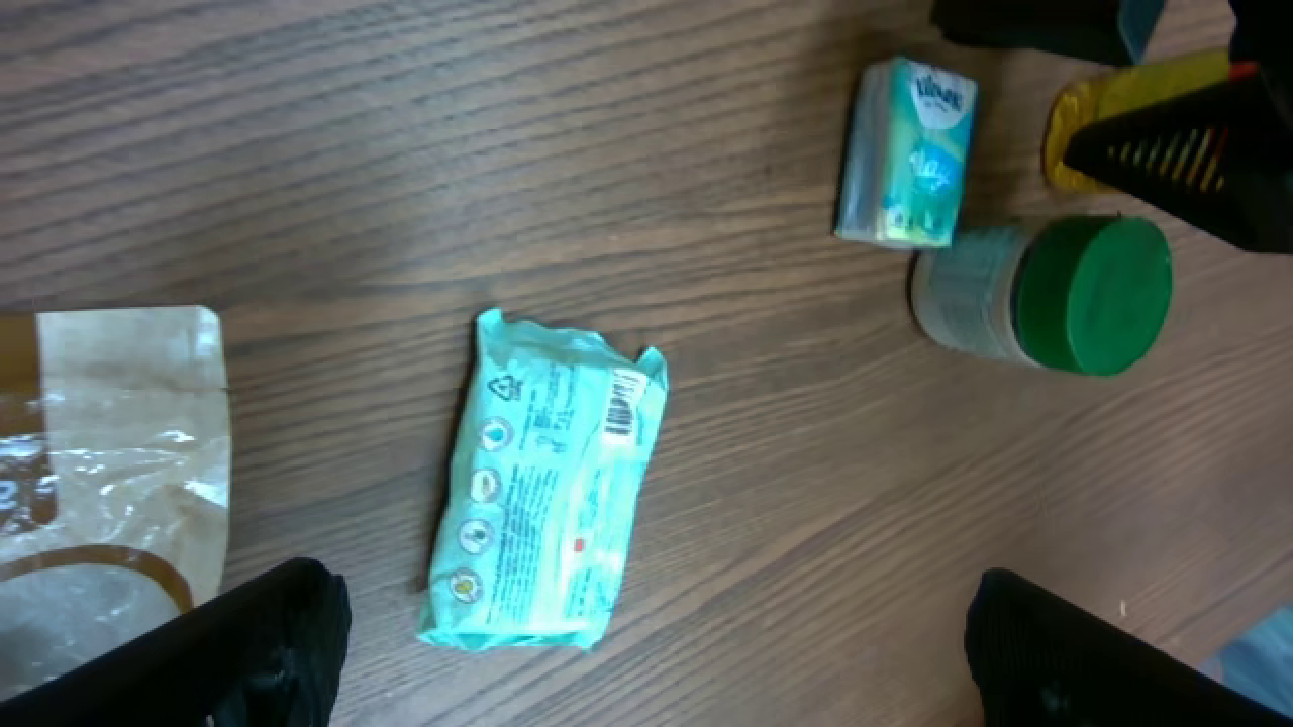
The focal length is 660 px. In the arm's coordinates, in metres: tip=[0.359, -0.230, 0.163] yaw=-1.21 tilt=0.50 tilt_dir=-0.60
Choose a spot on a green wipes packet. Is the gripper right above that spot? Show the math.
Green wipes packet: pixel (558, 427)
Where the gripper would land: (470, 387)
Gap right in the picture: about 0.030 m
Gap up in the picture: about -0.017 m
Picture right, in the arm's axes = (cos(yaw), sin(yaw)) = (cos(-1.21), sin(-1.21)) = (0.353, -0.936)
Picture up, in the arm's axes = (-sin(yaw), cos(yaw)) = (0.936, 0.353)
Move = gap right * picture right + gap up * picture up = 0.030 * (0.353, -0.936) + (-0.017) * (0.936, 0.353) = (-0.005, -0.034) m
Goal = tip + move = (0.359, -0.230) + (-0.005, -0.034) = (0.354, -0.264) m
Length of the move = sqrt((-0.005)^2 + (-0.034)^2) = 0.034 m
Lined up (within 0.02 m)? 0.034 >= 0.02, so no
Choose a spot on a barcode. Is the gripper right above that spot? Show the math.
Barcode: pixel (627, 380)
Where the gripper would land: (470, 387)
Gap right in the picture: about 0.059 m
Gap up in the picture: about -0.002 m
Picture right, in the arm's axes = (cos(yaw), sin(yaw)) = (cos(-1.21), sin(-1.21)) = (0.353, -0.936)
Picture up, in the arm's axes = (-sin(yaw), cos(yaw)) = (0.936, 0.353)
Move = gap right * picture right + gap up * picture up = 0.059 * (0.353, -0.936) + (-0.002) * (0.936, 0.353) = (0.019, -0.056) m
Goal = tip + move = (0.359, -0.230) + (0.019, -0.056) = (0.378, -0.286) m
Length of the move = sqrt(0.019^2 + (-0.056)^2) = 0.059 m
Lined up (within 0.02 m)? 0.059 >= 0.02, so no
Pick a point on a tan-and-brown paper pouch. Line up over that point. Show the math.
Tan-and-brown paper pouch: pixel (114, 400)
Where the gripper would land: (470, 387)
Gap right in the picture: about -0.105 m
Gap up in the picture: about 0.003 m
Picture right, in the arm's axes = (cos(yaw), sin(yaw)) = (cos(-1.21), sin(-1.21)) = (0.353, -0.936)
Picture up, in the arm's axes = (-sin(yaw), cos(yaw)) = (0.936, 0.353)
Move = gap right * picture right + gap up * picture up = -0.105 * (0.353, -0.936) + 0.003 * (0.936, 0.353) = (-0.034, 0.099) m
Goal = tip + move = (0.359, -0.230) + (-0.034, 0.099) = (0.325, -0.131) m
Length of the move = sqrt((-0.034)^2 + 0.099^2) = 0.105 m
Already lined up (within 0.02 m)? 0.105 >= 0.02, so no
